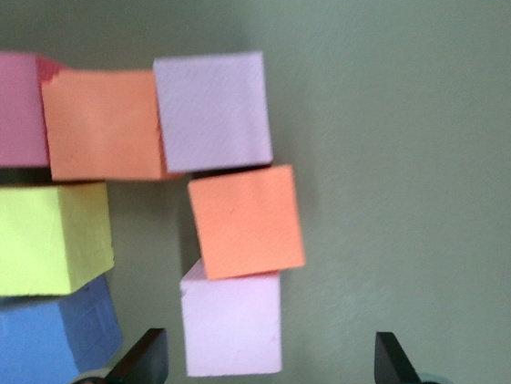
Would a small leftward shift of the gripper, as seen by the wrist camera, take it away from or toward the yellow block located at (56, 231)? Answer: Toward.
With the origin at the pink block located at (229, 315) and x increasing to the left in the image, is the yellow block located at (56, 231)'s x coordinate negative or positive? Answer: Positive.
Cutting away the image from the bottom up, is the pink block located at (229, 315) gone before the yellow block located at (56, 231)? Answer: Yes.
